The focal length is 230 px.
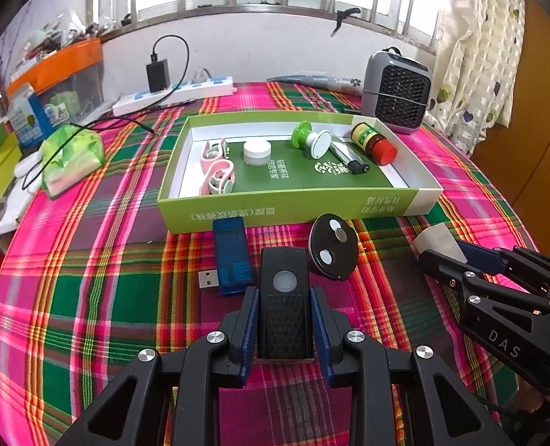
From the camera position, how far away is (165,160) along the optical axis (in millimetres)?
231

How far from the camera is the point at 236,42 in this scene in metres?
0.478

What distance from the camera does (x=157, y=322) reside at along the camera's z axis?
120 millimetres

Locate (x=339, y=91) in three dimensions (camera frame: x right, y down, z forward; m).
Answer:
(0.142, -0.301, 0.445)

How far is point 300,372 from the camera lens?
106mm

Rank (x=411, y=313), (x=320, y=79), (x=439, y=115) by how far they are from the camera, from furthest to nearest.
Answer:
(x=439, y=115), (x=320, y=79), (x=411, y=313)

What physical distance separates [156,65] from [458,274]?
52.6cm

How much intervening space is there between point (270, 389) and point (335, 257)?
90 millimetres

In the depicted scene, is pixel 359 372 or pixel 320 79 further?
pixel 320 79

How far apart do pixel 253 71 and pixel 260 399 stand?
2.292ft

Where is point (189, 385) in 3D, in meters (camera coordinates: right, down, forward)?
(-0.026, 0.047, 0.051)

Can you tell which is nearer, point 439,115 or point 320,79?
point 320,79

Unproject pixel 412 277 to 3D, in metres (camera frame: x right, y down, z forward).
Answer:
(0.105, 0.041, 0.149)

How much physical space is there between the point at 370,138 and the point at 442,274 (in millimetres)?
175

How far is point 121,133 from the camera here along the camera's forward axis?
0.288m

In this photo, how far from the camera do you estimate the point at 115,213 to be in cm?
17.8

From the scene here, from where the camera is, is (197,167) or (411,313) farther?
(197,167)

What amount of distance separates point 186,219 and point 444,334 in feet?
0.673

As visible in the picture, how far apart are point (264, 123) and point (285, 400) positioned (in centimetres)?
26.3

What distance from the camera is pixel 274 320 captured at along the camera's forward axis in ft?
0.343

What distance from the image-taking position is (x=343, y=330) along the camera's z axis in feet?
0.266

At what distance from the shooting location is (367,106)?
0.300 metres

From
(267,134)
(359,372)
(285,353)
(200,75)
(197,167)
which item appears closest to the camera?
(359,372)
